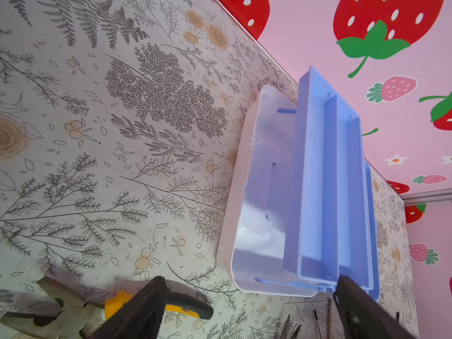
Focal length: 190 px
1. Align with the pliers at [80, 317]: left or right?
Left.
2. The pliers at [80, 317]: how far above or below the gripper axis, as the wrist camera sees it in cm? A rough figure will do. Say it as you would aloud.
Eight centimetres down.
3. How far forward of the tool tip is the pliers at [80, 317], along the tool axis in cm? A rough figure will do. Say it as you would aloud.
Three centimetres.
